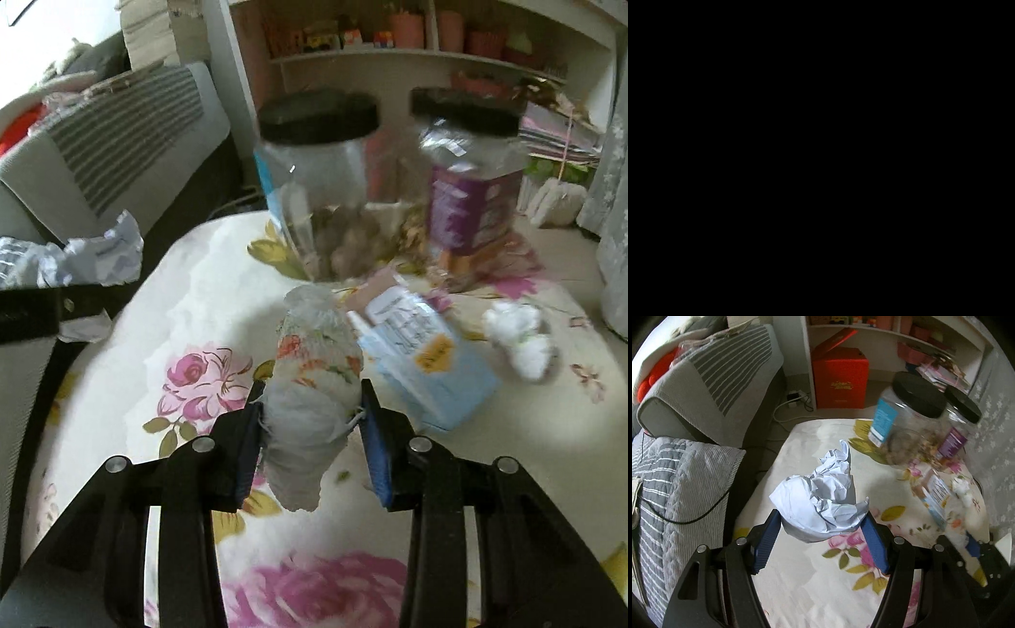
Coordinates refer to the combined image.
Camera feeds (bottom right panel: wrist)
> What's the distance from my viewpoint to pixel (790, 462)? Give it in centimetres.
29.9 cm
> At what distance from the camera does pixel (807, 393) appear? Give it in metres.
0.815 m
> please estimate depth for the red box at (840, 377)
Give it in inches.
23.6 in
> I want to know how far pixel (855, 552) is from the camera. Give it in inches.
8.3 in
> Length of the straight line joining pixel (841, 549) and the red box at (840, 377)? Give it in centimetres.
70.5 cm
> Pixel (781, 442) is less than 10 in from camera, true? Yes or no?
No
